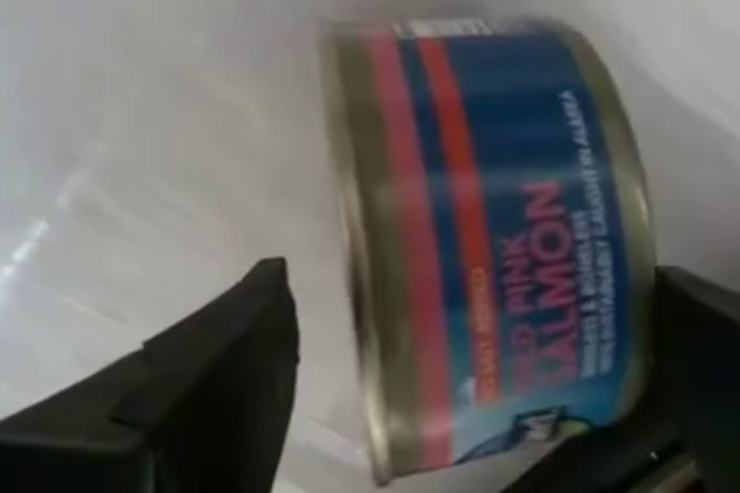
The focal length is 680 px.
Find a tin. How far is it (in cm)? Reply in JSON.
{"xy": [495, 211], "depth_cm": 9.1}
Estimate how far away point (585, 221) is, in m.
0.093
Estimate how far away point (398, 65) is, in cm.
10.0
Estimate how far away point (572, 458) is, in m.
0.208
